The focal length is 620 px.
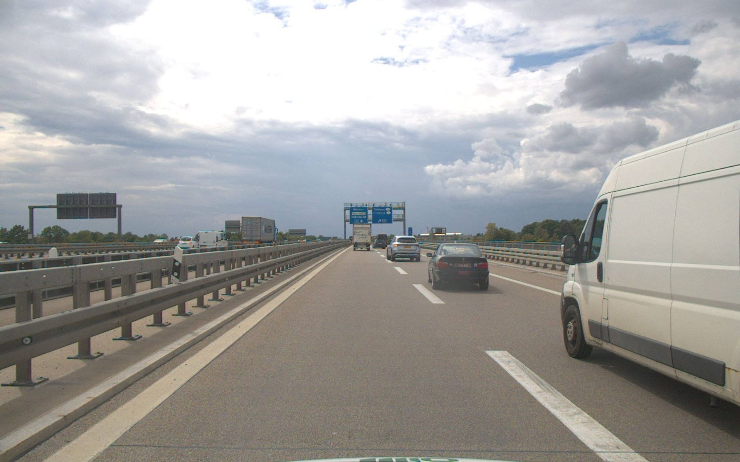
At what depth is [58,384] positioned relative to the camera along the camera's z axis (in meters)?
6.01

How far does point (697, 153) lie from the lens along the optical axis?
17.8ft

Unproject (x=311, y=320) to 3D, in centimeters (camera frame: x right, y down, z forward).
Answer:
(-116, 162, 1129)

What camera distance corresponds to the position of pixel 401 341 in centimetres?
904

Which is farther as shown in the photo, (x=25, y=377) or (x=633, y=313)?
(x=633, y=313)

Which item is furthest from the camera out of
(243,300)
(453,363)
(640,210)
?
(243,300)

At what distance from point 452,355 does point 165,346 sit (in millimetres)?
3723

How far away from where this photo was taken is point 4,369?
487cm

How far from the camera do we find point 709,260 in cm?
503

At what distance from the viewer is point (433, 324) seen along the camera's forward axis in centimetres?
1092

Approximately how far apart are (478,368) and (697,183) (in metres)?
3.16

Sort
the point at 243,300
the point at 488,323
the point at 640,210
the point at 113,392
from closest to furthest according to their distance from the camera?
1. the point at 113,392
2. the point at 640,210
3. the point at 488,323
4. the point at 243,300

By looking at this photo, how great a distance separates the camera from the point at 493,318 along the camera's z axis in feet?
38.9

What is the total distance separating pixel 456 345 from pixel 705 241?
4.31m

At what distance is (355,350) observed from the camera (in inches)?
331

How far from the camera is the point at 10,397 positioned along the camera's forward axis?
542cm

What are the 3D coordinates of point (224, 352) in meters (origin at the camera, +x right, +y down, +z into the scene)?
(-1.97, 1.55, 8.08)

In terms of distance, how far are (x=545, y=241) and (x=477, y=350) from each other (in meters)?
26.6

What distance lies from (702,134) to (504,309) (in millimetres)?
8231

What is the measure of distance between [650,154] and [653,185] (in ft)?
1.23

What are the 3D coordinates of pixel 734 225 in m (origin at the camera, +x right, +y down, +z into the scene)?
(2.72, -0.01, 4.73)

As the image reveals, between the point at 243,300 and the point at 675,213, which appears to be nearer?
the point at 675,213

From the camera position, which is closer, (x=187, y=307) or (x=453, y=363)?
(x=453, y=363)
